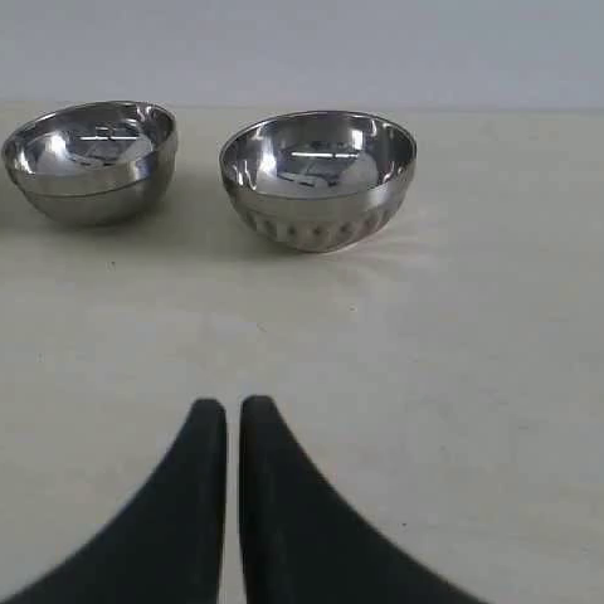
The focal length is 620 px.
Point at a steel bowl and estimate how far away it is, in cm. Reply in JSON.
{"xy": [316, 179], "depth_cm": 47.0}
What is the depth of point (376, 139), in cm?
45.8
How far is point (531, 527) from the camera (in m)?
0.273
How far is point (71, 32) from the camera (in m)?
0.682
